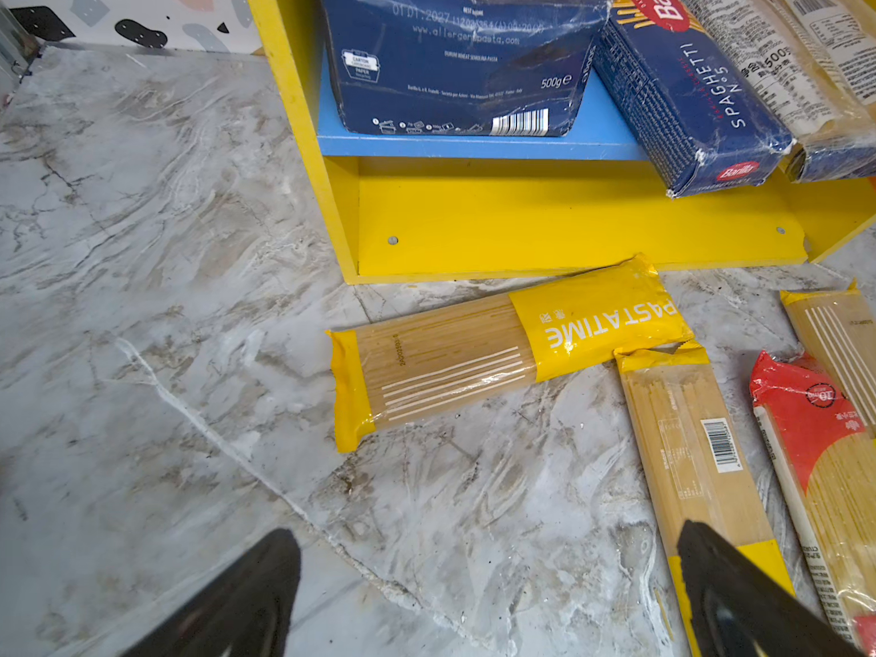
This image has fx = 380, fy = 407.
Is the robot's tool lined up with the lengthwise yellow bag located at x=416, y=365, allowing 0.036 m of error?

No.

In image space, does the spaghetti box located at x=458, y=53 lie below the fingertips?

No.

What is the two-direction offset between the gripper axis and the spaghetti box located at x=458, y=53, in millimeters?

13 mm to the left / 117 mm up.

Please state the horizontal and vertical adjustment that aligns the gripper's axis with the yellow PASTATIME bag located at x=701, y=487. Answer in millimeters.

158 mm to the right / 134 mm down.

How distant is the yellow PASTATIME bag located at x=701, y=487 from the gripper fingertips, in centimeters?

25.2 cm.

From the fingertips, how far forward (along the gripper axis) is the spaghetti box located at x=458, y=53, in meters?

0.162 m.

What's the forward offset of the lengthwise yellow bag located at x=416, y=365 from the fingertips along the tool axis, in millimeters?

191 mm.

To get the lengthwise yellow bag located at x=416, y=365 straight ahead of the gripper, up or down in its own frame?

Down.

